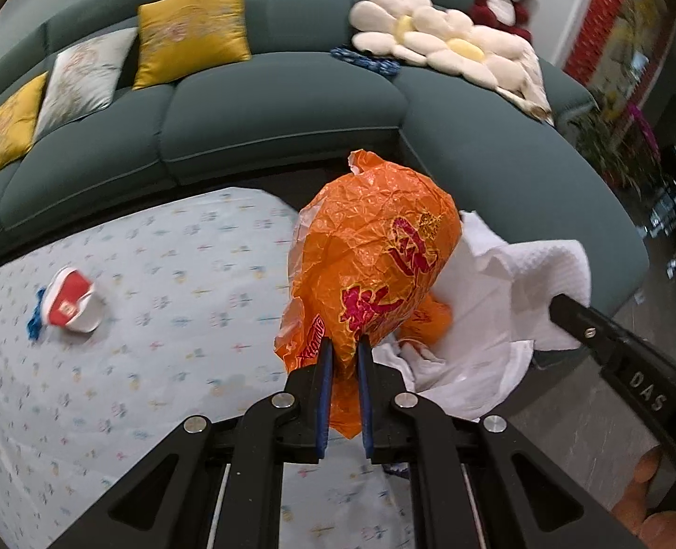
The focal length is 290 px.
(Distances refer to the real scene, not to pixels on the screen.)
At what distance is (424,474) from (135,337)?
0.326 meters

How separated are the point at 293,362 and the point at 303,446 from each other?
0.214ft

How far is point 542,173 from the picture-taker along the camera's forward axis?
579mm

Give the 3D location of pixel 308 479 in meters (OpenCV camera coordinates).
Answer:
(-0.028, 0.186, 0.214)

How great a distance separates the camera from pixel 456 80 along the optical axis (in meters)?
0.825

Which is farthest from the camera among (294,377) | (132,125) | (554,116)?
(554,116)

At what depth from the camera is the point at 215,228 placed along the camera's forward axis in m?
0.349

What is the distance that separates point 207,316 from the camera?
287 mm

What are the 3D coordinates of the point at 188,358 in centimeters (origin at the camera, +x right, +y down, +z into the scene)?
(-15.4, 8.7, 26.0)

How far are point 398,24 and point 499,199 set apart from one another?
38.32 inches

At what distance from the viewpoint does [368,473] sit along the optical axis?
0.220 meters

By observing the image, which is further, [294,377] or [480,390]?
[480,390]

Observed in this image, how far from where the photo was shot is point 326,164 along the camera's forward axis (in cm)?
108.6

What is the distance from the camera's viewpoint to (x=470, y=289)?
0.402 metres

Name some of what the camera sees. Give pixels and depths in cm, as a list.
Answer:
- counter (155,293): 29.2 cm
- green sofa (272,120): 65.4 cm
- orange plastic bag (376,256): 11.5 cm

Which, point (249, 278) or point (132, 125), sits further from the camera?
point (132, 125)

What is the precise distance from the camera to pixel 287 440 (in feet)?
0.221

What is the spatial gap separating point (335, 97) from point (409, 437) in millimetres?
813
